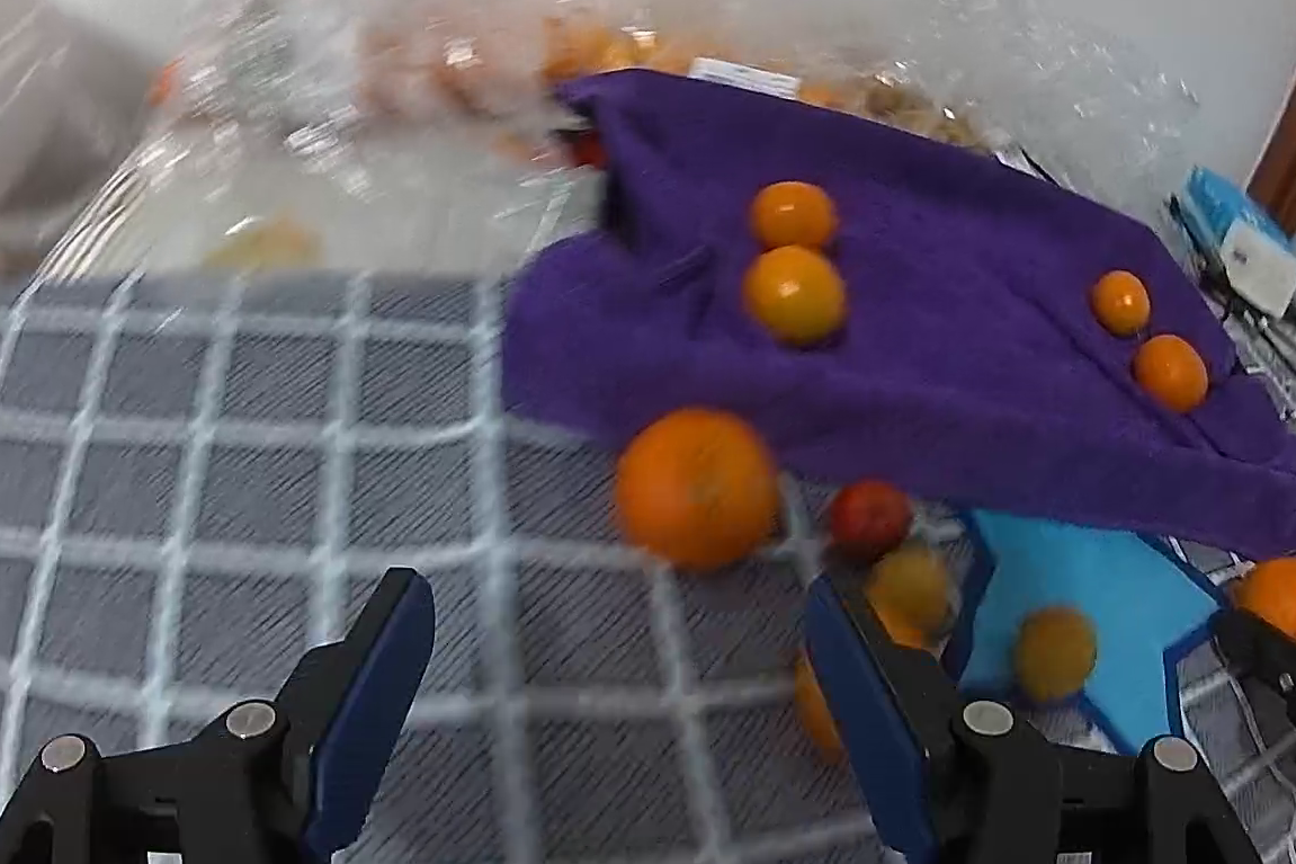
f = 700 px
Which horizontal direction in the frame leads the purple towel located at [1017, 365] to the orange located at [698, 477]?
Left.

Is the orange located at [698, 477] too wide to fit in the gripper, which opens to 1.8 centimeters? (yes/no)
Yes.

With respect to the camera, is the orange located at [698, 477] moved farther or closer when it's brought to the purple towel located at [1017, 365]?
Farther.

